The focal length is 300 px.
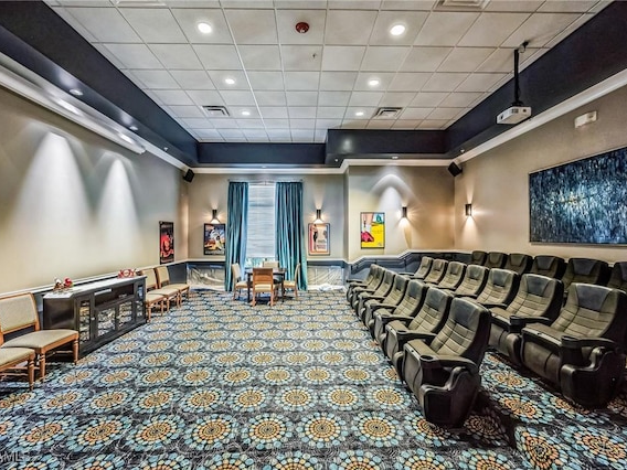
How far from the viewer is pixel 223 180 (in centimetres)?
870

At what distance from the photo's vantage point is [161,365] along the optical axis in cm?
354

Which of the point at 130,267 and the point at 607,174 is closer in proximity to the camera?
the point at 607,174

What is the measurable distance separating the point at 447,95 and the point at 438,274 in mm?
3326

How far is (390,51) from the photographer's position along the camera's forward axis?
3855 mm

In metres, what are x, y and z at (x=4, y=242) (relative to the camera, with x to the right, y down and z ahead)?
(-3.60, 0.08, 3.43)

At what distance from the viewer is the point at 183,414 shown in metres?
2.58

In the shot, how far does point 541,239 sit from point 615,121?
1.92m

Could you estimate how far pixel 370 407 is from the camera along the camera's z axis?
8.78ft

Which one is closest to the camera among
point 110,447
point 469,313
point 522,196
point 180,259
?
point 110,447

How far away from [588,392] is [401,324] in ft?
5.13

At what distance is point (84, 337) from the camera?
3890 millimetres

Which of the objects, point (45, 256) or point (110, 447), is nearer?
point (110, 447)

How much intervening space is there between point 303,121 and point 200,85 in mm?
2299

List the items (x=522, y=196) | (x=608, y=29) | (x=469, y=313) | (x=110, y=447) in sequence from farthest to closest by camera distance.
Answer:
(x=522, y=196), (x=608, y=29), (x=469, y=313), (x=110, y=447)

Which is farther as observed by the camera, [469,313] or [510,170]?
[510,170]

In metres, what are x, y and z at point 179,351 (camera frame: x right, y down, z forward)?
(-1.80, 1.56, 3.99)

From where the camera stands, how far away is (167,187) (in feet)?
24.2

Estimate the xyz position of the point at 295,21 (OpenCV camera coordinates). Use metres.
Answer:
(-0.20, -2.35, 3.29)

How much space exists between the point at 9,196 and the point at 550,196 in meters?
7.47

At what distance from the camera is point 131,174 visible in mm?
5950

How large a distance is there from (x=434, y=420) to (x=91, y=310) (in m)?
4.31

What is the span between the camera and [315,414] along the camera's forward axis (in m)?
2.59
